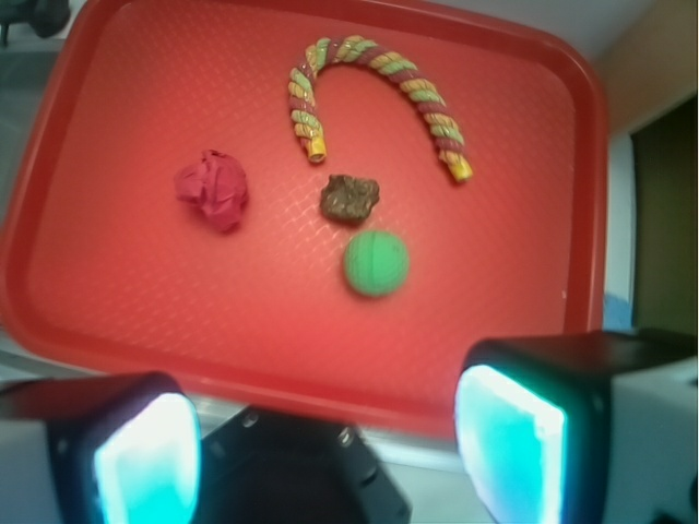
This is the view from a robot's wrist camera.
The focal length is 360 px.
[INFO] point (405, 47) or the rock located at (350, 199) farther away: Point (405, 47).
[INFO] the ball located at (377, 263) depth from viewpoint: 20.6 centimeters.
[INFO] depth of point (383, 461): 22.9 centimeters.
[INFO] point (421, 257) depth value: 24.2 centimeters.
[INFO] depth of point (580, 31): 25.0 centimeters.
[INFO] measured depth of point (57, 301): 23.0 centimeters.
